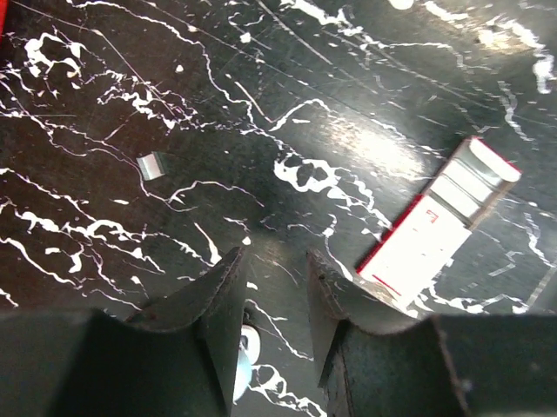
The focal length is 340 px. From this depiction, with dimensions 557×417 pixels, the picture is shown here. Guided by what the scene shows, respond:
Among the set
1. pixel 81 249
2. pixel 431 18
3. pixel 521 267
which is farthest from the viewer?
pixel 81 249

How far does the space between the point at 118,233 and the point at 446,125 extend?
0.789 feet

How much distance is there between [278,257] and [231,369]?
115 millimetres

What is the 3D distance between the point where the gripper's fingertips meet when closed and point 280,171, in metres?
0.096

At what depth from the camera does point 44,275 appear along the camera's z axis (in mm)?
259

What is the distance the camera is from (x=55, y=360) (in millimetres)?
33

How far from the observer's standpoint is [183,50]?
0.225 metres

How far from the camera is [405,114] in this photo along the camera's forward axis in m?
0.221

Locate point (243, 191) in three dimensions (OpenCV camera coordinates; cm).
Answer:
(-2.5, -1.4, 23.7)

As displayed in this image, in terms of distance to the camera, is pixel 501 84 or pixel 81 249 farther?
pixel 81 249

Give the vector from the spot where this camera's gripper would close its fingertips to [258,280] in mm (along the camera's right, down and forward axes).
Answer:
(-14, 30, 97)

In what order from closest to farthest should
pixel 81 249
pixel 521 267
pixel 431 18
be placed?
pixel 431 18 → pixel 521 267 → pixel 81 249

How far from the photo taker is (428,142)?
0.223m

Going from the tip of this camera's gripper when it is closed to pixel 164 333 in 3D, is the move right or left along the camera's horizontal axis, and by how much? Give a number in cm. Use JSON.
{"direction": "left", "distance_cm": 1.6}

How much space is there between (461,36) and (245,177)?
16.5cm

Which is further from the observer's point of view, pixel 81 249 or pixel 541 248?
pixel 81 249

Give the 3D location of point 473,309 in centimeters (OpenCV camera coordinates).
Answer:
(13.7, 7.0, 23.8)

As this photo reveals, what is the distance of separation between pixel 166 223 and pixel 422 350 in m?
0.224

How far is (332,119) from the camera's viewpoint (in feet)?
0.738

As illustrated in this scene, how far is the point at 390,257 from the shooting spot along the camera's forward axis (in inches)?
8.88

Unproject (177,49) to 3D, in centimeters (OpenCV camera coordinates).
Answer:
(-6.9, -10.8, 22.5)

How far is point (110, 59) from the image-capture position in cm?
22.9

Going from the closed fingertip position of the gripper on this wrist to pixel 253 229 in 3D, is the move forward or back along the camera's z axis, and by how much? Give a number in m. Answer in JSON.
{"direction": "forward", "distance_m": 0.091}

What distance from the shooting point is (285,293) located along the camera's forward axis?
0.808ft

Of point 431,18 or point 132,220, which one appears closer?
point 431,18

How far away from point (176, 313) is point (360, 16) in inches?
8.44

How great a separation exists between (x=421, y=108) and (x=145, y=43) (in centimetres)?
18.8
